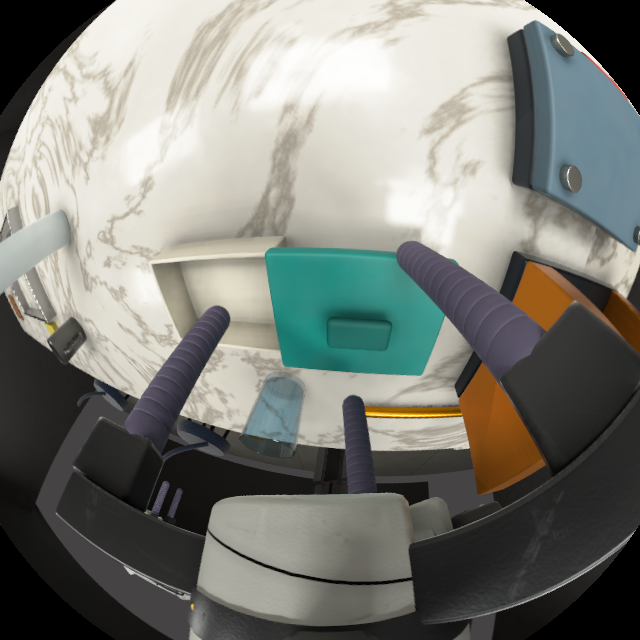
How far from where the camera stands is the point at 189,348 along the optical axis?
90mm

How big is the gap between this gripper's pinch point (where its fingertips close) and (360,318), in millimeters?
34

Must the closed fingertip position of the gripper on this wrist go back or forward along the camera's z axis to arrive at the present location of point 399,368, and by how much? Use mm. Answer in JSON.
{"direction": "forward", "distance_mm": 47}

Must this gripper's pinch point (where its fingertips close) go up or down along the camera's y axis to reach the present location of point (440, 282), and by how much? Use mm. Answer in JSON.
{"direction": "up", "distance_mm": 19}

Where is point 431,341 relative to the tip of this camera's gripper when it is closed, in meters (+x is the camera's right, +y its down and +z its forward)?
(0.084, 0.010, 0.025)

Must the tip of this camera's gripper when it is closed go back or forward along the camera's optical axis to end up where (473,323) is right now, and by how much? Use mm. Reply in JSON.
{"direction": "back", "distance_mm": 93}

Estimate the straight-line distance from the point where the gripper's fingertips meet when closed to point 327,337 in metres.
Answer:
0.021

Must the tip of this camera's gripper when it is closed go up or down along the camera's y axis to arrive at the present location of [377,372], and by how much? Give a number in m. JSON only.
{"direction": "down", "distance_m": 0.040}

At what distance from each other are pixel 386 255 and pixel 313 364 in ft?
0.368

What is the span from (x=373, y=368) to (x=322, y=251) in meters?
0.110

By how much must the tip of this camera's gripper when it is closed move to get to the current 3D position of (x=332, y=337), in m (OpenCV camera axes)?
(0.005, 0.006, 0.017)

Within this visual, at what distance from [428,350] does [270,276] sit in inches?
5.33

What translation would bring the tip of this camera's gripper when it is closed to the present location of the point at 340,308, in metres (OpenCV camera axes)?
(0.011, -0.015, 0.019)

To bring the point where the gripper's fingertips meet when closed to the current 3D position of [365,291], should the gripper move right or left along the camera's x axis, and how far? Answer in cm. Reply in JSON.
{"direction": "right", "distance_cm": 2.6}

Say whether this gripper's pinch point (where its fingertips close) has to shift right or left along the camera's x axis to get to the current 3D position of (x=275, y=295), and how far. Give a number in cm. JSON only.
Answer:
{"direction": "left", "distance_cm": 3.5}

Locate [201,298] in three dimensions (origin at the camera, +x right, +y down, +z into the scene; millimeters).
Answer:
(-136, -25, 238)

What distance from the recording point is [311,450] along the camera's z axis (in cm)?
275.7

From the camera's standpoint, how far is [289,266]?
0.476 feet

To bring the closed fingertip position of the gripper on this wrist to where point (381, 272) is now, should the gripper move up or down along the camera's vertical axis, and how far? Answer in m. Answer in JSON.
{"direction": "up", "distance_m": 0.036}

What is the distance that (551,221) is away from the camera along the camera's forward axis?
0.417 feet
